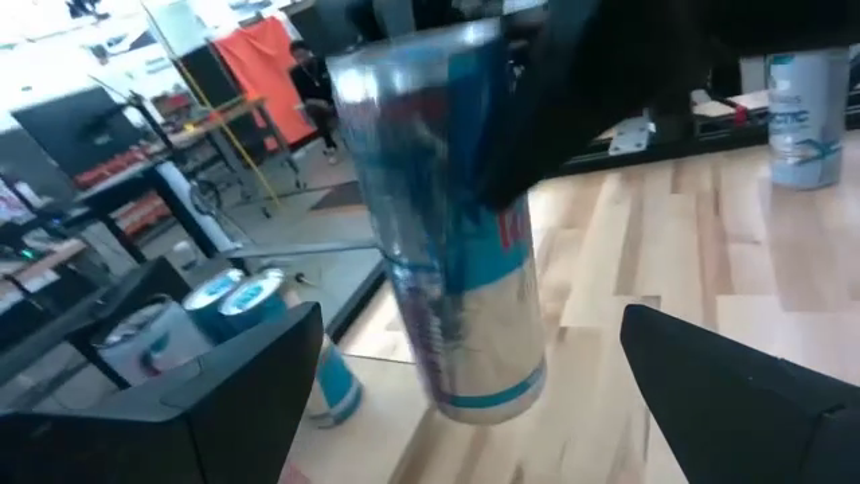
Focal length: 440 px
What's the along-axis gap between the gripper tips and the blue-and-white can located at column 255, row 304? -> 181 mm
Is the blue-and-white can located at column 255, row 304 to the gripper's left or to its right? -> Left
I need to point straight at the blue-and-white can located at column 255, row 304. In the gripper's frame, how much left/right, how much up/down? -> Left by 138 mm / down by 90 mm
